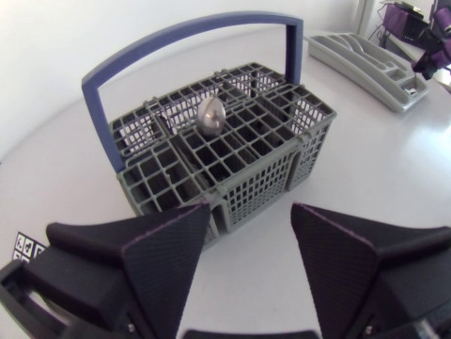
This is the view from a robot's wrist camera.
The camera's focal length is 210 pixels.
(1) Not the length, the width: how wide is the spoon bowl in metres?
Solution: 0.026 m or so.
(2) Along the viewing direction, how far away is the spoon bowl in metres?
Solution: Around 0.178 m.
